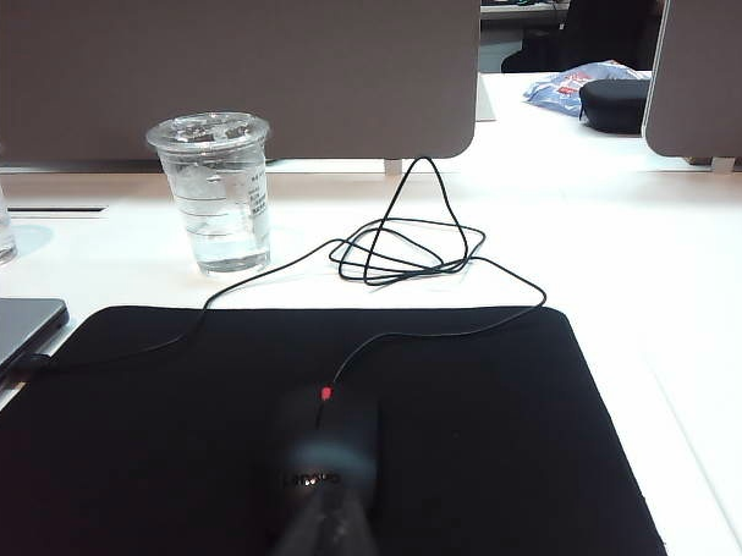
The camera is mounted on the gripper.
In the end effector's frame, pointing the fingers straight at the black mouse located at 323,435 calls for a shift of 2.6 centimeters to the left and 11.8 centimeters down.
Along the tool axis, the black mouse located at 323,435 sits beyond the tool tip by 12.9 centimeters.
